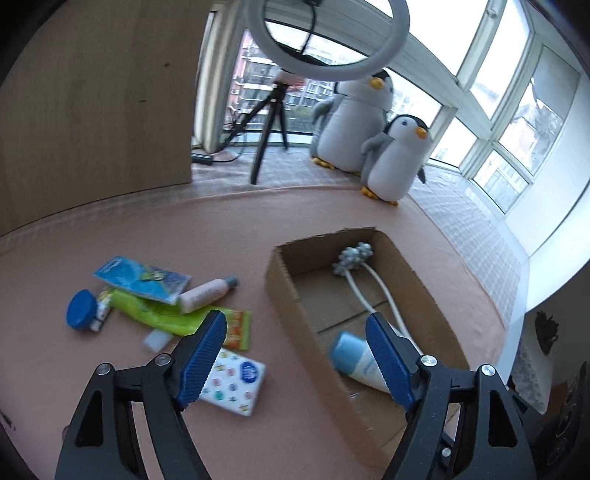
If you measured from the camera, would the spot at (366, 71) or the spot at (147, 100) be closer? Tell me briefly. The spot at (147, 100) is nearer the lens.
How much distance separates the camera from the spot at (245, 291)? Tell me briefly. I'd say 26.1 cm.
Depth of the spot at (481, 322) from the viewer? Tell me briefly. 34.8 cm.
